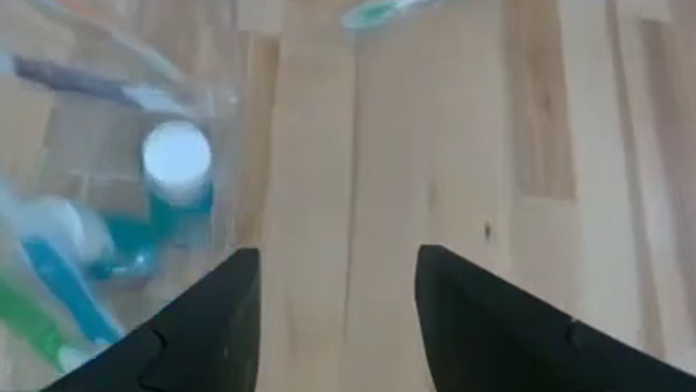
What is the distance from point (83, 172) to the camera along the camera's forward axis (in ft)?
0.92

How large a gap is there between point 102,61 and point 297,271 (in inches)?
5.87

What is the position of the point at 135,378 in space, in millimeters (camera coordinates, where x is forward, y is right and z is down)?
(60, -22, 19)

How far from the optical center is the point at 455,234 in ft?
1.07

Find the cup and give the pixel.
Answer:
[131, 142]

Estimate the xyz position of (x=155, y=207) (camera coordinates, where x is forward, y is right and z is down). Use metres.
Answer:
(0.221, -0.073, 0.004)

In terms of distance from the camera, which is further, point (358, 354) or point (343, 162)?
point (343, 162)

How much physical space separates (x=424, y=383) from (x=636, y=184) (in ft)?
0.59

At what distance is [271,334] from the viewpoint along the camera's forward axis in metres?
0.28

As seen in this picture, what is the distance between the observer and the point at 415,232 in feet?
1.05

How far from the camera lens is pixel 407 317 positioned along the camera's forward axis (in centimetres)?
30.5

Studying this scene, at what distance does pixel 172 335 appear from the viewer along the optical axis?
0.228ft

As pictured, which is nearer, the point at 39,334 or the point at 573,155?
the point at 39,334

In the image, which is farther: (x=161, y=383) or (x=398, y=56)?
(x=398, y=56)

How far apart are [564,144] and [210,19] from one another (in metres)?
0.22

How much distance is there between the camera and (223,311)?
7.7 centimetres

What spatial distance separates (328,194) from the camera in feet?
1.02

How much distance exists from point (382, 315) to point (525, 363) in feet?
0.77
